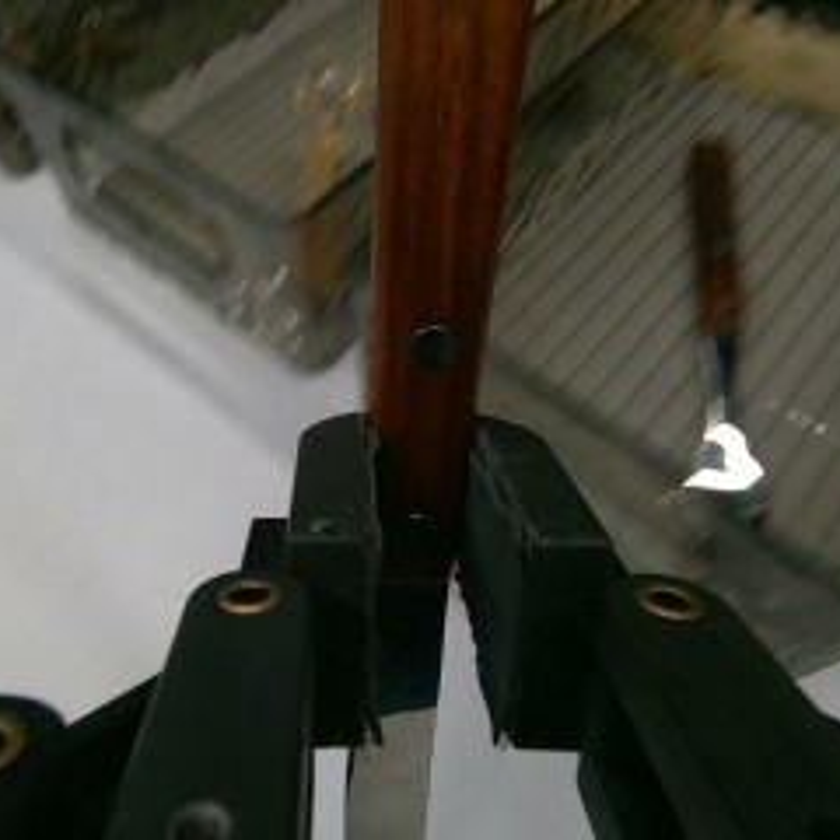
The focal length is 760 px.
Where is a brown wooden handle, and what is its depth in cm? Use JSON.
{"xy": [456, 43], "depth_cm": 6.9}
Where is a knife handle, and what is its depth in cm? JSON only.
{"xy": [712, 211], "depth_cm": 29.9}
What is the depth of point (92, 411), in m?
0.276
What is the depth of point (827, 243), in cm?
29.2
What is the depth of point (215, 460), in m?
0.261
